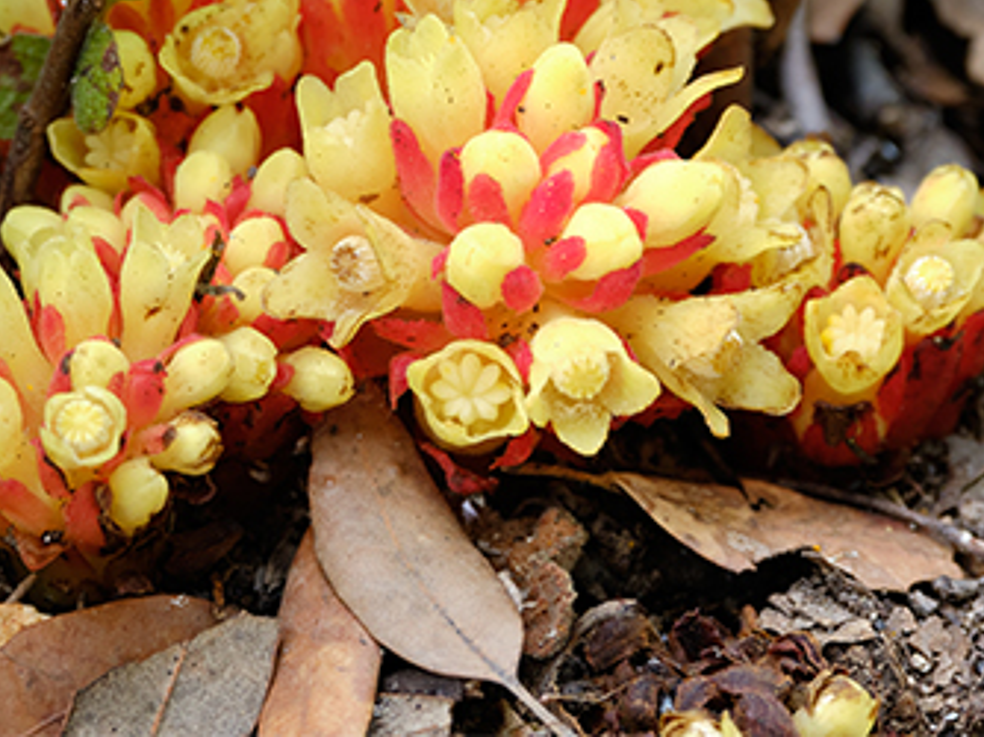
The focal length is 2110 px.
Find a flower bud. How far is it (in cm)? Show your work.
Location: (852, 337)
Edges: (852, 278), (855, 399)
Span in pixels = √((855 - 852)² + (399 - 278)²) = 121 px
Real span ≈ 1.1 cm
Depth = focal length · real span / span in pixels = 2110 · 1.1 / 121 = 19.2 cm
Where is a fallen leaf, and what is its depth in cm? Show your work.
Location: (785, 529)
Edges: (525, 470), (958, 567)
Span in pixels = √((958 - 525)² + (567 - 470)²) = 444 px
Real span ≈ 3.9 cm
Depth = focal length · real span / span in pixels = 2110 · 3.9 / 444 = 18.5 cm
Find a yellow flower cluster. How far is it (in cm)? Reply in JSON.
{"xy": [434, 193], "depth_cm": 17.7}
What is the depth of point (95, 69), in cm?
18.3
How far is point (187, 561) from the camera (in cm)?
18.5
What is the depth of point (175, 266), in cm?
17.3
